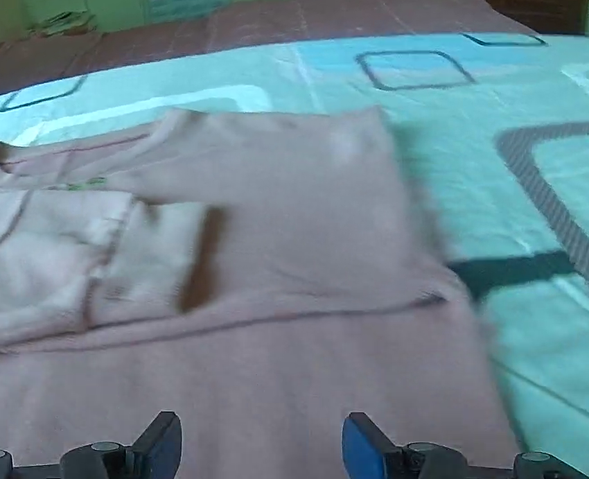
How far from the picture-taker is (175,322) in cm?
24.9

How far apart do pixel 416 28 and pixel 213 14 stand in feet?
2.48

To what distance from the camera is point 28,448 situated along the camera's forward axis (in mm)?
192

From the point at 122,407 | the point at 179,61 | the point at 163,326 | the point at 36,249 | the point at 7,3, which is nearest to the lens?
the point at 122,407

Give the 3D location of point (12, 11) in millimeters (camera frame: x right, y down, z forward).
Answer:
(-1275, -1106, 1991)

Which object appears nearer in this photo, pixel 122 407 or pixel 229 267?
pixel 122 407

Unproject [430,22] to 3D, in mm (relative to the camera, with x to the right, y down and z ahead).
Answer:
(411, -659, 1430)

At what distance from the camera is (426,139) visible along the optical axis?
392mm

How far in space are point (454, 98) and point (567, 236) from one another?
201 mm

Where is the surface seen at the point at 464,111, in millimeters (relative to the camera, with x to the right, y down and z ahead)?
(148, -114, 428)

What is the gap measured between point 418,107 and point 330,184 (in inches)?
6.17

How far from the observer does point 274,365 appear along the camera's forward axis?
0.737 ft

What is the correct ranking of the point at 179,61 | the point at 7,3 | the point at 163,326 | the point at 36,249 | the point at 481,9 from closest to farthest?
the point at 163,326, the point at 36,249, the point at 179,61, the point at 481,9, the point at 7,3

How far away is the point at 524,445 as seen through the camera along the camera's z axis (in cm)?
18.6

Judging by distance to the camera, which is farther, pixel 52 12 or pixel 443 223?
pixel 52 12

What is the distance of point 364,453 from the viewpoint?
0.11m

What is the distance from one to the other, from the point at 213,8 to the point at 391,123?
7.257 feet

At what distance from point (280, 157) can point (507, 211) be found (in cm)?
16.0

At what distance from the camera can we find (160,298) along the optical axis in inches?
10.36

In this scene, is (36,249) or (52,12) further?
(52,12)

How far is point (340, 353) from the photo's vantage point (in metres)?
0.23

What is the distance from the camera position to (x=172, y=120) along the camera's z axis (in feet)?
1.41

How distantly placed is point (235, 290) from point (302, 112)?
8.73 inches
